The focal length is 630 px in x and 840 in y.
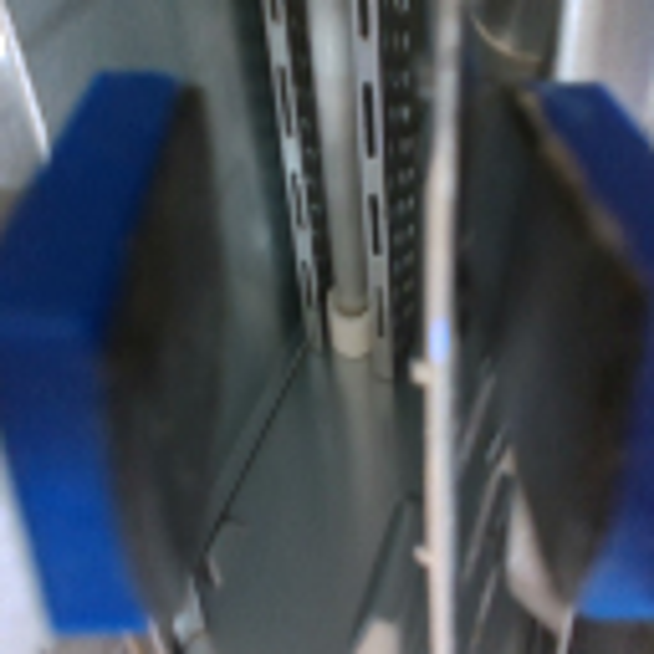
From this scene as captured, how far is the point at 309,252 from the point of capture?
0.192 metres

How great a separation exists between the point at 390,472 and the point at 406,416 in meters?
0.016

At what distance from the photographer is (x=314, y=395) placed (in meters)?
0.198

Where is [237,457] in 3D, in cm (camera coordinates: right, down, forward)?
(-2.7, 2.9, 18.8)

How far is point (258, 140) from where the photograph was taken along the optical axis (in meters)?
0.172

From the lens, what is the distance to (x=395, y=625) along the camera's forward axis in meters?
0.156

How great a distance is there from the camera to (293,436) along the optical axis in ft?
0.627

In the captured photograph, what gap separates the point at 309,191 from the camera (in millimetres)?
183

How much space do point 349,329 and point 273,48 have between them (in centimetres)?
6.9

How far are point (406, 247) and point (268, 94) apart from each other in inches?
1.98

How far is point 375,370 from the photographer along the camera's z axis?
0.658 ft

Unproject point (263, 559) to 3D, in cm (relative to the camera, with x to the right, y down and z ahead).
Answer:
(-1.7, 4.7, 17.0)

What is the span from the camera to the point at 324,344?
207mm

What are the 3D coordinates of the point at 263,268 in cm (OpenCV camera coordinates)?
(-1.9, -1.3, 18.6)

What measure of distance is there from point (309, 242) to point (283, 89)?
0.037 metres

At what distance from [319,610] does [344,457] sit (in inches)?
1.38

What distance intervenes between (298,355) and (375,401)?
0.098 ft

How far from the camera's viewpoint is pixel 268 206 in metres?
0.182
